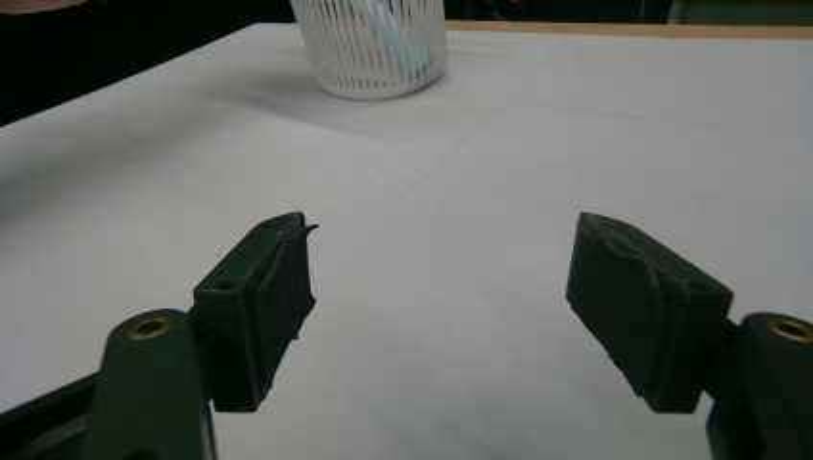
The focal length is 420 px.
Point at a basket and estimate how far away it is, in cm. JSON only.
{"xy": [371, 46], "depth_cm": 31.5}
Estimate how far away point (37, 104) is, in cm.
58.9
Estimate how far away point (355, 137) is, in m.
0.308
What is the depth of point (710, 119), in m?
0.245
